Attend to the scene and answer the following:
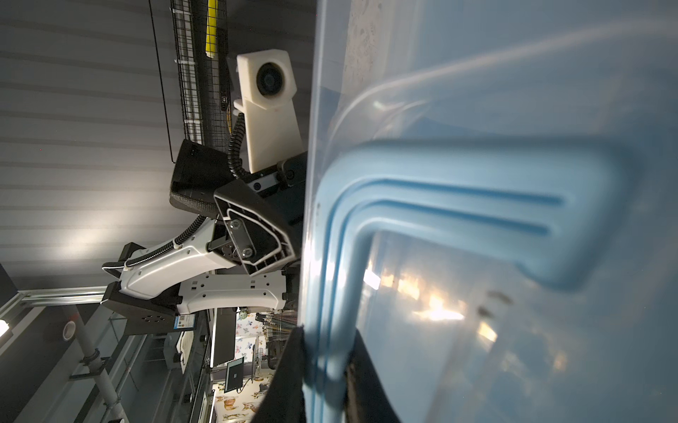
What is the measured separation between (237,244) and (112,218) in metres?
0.72

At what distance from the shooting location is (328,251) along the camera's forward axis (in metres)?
0.07

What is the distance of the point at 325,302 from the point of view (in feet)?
0.24

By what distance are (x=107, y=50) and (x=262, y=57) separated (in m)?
0.60

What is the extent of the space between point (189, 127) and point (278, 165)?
0.54m

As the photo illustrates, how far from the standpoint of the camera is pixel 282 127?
0.19 meters

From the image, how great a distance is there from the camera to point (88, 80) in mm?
529

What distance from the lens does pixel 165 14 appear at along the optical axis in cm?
50.8

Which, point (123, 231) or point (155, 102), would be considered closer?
point (155, 102)

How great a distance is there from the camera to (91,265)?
69.5cm

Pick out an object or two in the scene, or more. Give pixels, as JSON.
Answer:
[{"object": "blue arched handle", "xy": [458, 204]}]

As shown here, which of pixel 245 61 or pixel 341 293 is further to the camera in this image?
pixel 245 61

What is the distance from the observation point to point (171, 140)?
0.61 metres

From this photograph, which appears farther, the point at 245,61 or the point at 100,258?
the point at 100,258

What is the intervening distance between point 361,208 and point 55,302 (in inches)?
42.98

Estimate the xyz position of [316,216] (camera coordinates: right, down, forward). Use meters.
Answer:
(-0.003, 0.003, 0.074)

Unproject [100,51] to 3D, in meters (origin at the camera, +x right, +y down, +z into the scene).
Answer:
(-0.489, -0.315, 0.513)

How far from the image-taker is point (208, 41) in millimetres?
434
